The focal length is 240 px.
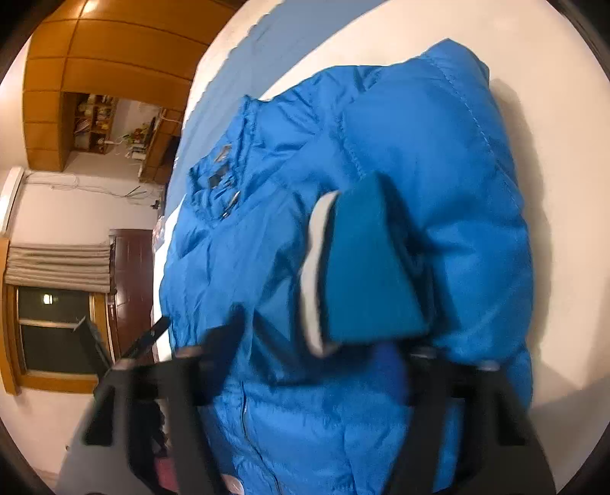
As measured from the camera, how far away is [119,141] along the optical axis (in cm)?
205.3

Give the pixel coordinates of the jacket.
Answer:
(439, 160)

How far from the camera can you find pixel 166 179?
245.9 centimetres

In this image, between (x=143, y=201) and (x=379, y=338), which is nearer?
(x=379, y=338)

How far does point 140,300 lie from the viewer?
6.510ft

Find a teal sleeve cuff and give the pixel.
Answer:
(366, 270)

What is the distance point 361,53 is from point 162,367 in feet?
0.782

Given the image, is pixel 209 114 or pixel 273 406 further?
pixel 209 114

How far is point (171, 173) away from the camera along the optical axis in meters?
2.400

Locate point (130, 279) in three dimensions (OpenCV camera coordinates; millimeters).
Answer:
(-1849, 303, 1963)

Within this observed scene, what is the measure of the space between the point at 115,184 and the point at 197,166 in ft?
9.459

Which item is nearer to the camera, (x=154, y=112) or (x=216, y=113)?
(x=216, y=113)

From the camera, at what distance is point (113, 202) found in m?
2.054

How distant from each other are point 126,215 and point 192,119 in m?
2.516

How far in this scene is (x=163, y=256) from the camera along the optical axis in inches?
20.08

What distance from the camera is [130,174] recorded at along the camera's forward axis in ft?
7.358

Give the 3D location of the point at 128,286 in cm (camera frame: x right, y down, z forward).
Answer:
(-186.0, 37.0, 193.5)

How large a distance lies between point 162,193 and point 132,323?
1517 millimetres

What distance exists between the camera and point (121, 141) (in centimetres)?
206.9
